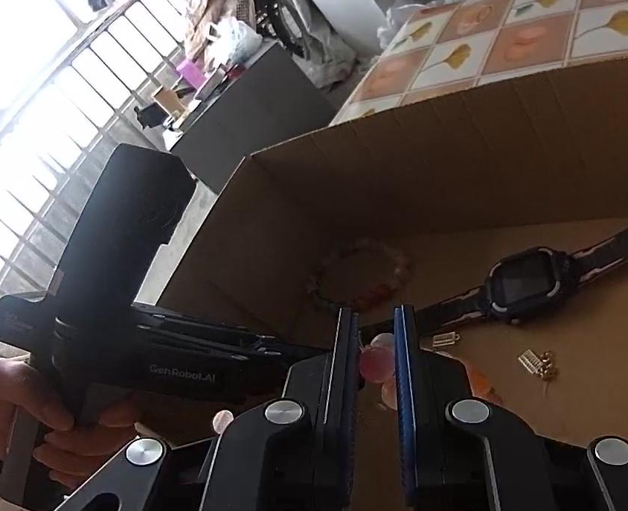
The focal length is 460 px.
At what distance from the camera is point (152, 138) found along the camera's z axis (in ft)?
8.48

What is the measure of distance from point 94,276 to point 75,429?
7.4 cm

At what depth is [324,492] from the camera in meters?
0.07

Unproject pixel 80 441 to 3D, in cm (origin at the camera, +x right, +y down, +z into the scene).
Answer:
(-10.8, 8.5, 17.6)

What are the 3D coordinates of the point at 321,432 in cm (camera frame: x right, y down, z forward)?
(0.1, 3.4, 8.3)

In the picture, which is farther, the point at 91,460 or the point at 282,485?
the point at 91,460

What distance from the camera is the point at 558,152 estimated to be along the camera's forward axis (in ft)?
0.72

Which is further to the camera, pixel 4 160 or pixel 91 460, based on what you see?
pixel 4 160

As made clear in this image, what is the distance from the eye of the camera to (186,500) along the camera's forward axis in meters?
0.07

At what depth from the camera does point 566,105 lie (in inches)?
7.63

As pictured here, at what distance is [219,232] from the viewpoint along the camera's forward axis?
0.34 meters

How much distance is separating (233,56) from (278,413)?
1.83 metres

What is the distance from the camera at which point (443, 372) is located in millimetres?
94

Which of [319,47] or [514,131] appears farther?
[319,47]

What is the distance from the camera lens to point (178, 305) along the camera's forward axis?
0.31m

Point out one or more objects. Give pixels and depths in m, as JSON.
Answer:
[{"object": "pink beads", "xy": [375, 363], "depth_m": 0.121}]

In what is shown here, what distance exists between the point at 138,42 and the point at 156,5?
27.3cm

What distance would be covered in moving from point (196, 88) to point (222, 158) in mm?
341
